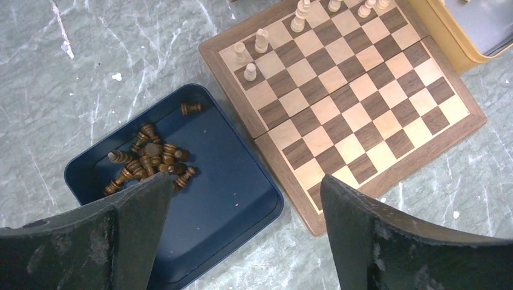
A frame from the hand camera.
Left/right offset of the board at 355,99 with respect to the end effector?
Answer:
Right by 13.5 centimeters
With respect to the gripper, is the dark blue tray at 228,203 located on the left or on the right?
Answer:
Left
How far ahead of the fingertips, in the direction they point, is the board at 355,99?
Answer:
18.5 centimeters
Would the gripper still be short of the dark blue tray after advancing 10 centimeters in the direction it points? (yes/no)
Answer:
No
